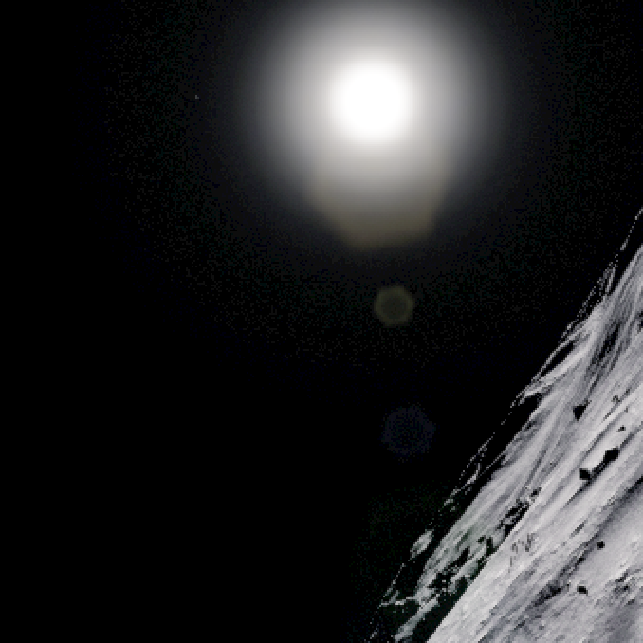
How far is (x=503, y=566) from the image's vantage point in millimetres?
3977

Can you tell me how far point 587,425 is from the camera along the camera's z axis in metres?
49.0

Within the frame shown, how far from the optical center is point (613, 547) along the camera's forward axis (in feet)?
6.62

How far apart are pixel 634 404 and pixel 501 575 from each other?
151cm

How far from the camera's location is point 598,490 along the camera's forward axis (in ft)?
9.73

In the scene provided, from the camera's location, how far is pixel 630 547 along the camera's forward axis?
1.85 metres

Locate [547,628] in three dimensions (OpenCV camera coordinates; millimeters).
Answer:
(822, 1115, 2029)

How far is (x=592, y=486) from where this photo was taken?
125 inches

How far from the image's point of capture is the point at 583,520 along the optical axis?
2.77 m

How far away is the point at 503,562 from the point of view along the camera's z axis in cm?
410

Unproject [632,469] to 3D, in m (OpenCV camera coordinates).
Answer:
(1.46, 0.70, 2.62)

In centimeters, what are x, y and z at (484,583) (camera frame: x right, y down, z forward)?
(121, 193, 419)

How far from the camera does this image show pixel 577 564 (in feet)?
7.51
